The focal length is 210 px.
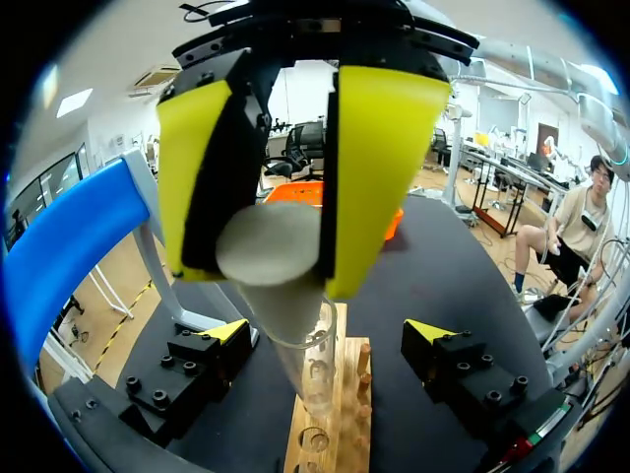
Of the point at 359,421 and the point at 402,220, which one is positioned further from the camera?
the point at 402,220

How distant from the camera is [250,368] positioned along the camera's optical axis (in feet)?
0.74

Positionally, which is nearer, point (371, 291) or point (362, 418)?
point (362, 418)

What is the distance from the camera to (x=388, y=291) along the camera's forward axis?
326 mm

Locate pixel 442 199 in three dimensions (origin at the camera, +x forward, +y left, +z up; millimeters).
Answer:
(2160, -1390, 555)

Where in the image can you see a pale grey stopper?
[268,258]

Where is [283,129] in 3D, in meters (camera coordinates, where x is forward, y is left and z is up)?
(3.982, 0.899, 2.541)

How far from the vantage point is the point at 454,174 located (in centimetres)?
192.9

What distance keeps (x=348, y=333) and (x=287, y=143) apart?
230.7 centimetres

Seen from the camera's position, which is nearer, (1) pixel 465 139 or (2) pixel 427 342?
(2) pixel 427 342

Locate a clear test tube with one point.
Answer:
[317,368]

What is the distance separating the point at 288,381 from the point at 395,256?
29.5 centimetres

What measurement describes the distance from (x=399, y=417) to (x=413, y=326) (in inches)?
6.99

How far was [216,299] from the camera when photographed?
21.1cm

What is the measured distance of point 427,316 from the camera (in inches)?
10.81

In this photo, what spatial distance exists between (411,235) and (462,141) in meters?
5.04

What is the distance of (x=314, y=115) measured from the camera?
424.3 centimetres

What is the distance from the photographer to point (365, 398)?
177mm

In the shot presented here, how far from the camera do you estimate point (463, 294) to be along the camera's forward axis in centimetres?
29.8
